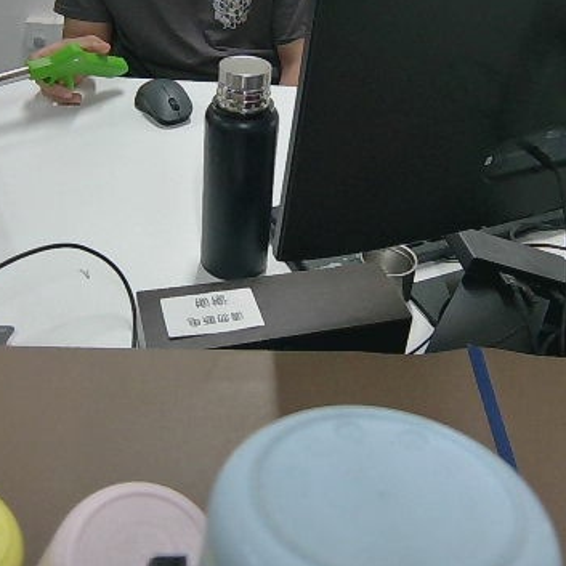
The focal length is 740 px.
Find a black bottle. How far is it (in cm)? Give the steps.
Position in the image: (241, 135)
Edge pixels: (205, 165), (273, 169)
Size in pixels = sqrt((273 - 205)**2 + (169 - 165)**2) = 68 px
True size ~ 6.6 cm
Distance from the camera = focal length * true size / size in pixels = 740 * 6.6 / 68 = 71.8 cm
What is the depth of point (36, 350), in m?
0.522
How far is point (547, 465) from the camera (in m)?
0.473
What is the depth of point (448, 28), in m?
0.505
